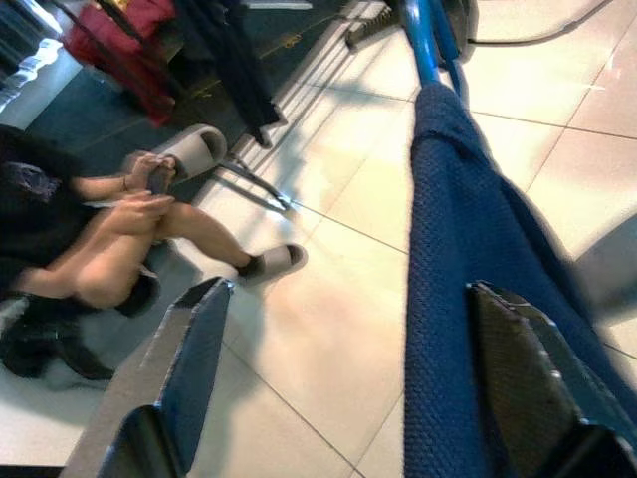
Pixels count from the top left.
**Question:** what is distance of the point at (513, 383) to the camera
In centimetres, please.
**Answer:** Approximately 8.0cm.

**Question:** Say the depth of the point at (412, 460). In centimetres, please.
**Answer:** Approximately 8.0cm.

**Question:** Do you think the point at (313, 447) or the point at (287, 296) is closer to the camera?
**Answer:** The point at (313, 447).

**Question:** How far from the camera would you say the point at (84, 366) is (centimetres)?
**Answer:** Approximately 95.7cm.

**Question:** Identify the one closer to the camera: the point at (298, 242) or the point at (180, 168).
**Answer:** The point at (180, 168).

